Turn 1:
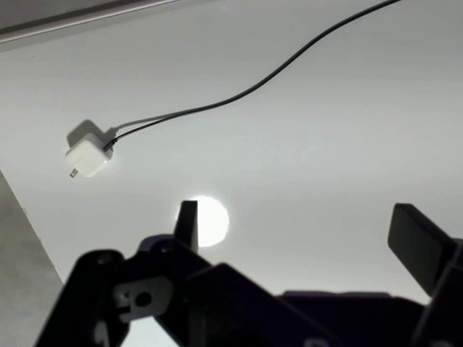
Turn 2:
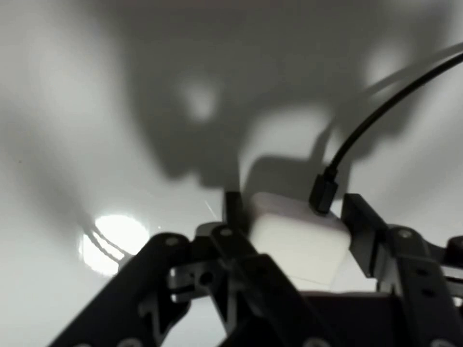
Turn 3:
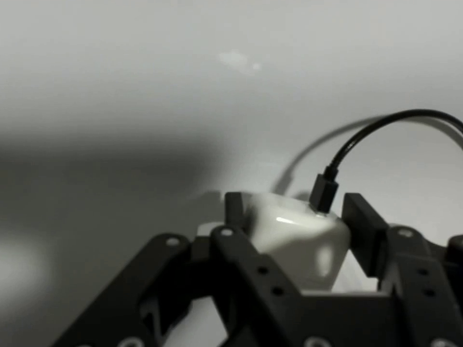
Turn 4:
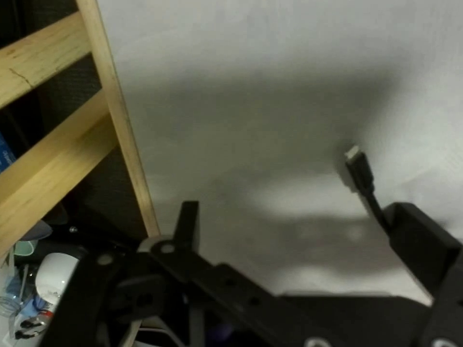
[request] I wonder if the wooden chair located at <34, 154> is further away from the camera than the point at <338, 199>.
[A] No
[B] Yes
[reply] [B]
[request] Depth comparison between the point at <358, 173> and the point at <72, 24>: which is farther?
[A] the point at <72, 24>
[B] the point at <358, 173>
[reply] [A]
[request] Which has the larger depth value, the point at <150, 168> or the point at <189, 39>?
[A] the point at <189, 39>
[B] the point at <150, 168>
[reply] [B]
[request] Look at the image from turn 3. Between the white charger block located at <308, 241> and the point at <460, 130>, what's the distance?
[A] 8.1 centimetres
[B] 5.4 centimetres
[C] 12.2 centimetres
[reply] [C]
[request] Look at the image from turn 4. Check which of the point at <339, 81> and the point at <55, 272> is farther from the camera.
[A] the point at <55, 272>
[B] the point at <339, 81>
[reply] [A]
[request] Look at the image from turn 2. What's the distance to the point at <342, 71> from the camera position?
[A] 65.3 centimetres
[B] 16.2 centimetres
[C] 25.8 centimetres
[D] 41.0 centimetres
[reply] [B]
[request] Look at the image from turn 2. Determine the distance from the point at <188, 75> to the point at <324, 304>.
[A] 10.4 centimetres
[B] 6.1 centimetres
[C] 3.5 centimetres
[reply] [A]
